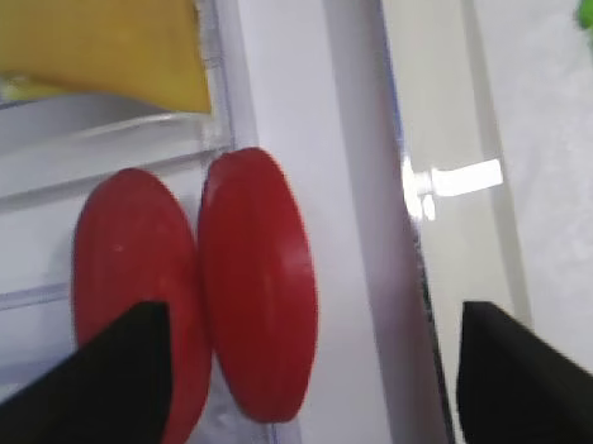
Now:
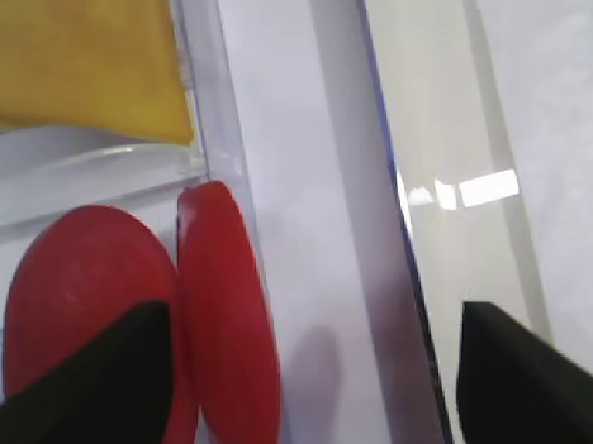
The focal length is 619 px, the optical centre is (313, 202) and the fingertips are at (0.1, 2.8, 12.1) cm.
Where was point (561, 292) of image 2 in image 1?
[535, 256]
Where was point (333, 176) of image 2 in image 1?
[339, 160]
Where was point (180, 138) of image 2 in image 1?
[201, 112]
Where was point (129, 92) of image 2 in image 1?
[158, 66]
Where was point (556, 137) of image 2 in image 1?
[536, 122]
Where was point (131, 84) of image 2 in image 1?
[159, 58]
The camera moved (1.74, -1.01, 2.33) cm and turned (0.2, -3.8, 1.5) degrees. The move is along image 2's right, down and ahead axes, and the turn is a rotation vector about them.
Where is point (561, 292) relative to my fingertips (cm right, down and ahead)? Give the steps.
Match in image 1: (535, 256)
Lens distortion: small
With the camera's turn undone = (535, 256) rotated by (-0.2, 3.8, -1.5) degrees = (584, 253)
Shift in y = 253 - 292 = -39 px
Pixels from centre = 253 - 202 = 51 px
Depth = (focal length * move down - pixels from centre * move ahead) / shift = (619 * (-1.01) - 51 * 2.33) / (-39) = (-625.19 - 118.83) / (-39) = -744.02 / (-39) = 19.1 cm
Right of the camera = (x - centre x) * depth / focal length = (561 - 313) * 19.1 / 619 = 7.7 cm
Down from the camera = (y - centre y) * depth / focal length = (292 - 202) * 19.1 / 619 = 2.8 cm
Offset = (right, down, depth) - fingertips = (7.7, 2.8, 19.1) - (0.1, 2.8, 12.1) = (7.6, 0.0, 7.0) cm
Is that point where the fingertips would close? no
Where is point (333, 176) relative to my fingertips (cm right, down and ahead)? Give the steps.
Match in image 1: (339, 160)
Lens distortion: small
With the camera's turn undone = (339, 160) rotated by (-0.2, 3.8, -1.5) degrees = (379, 161)
Shift in x = 379 - 333 = 46 px
Pixels from centre = 379 - 313 = 66 px
Depth = (focal length * move right - pixels from centre * move ahead) / shift = (619 * 1.74 - 66 * 2.33) / 46 = (1077.06 - 153.78) / 46 = 923.28 / 46 = 20.1 cm
Right of the camera = (x - centre x) * depth / focal length = (333 - 313) * 20.1 / 619 = 0.6 cm
Down from the camera = (y - centre y) * depth / focal length = (176 - 202) * 20.1 / 619 = -0.8 cm
Offset = (right, down, depth) - fingertips = (0.6, -0.8, 20.1) - (0.1, 2.8, 12.1) = (0.5, -3.6, 8.0) cm
Is that point where the fingertips would close? no
